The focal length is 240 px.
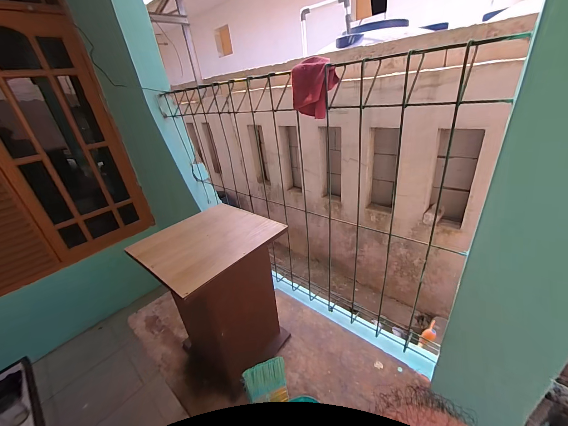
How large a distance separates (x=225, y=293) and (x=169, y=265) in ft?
0.49

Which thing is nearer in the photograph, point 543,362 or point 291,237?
point 543,362

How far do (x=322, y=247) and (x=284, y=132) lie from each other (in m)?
1.19

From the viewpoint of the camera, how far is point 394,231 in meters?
1.85

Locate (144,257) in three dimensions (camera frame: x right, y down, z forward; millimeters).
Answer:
(-358, 113, 628)

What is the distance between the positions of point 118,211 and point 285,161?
154.6 cm

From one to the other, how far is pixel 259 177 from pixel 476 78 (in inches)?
74.00

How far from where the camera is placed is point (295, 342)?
0.86 metres

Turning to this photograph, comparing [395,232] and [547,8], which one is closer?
[547,8]

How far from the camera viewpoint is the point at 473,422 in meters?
0.62

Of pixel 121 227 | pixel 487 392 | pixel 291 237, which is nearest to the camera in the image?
pixel 487 392

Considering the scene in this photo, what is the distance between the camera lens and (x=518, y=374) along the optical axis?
55.5cm

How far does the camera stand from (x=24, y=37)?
172.5 centimetres

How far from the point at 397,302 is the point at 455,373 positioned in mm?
1634

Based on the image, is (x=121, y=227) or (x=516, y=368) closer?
(x=516, y=368)

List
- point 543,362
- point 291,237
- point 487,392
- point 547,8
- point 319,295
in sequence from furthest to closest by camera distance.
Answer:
1. point 291,237
2. point 319,295
3. point 487,392
4. point 543,362
5. point 547,8

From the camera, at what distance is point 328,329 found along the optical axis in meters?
0.90

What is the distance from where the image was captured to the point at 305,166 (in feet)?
7.03

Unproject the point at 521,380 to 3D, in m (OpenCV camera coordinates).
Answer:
(0.539, 0.381, 0.555)

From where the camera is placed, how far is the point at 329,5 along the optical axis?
1990mm

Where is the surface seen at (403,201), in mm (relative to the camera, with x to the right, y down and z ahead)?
(854, -83, 1752)

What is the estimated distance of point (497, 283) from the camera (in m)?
0.51

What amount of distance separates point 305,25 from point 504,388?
8.160 feet
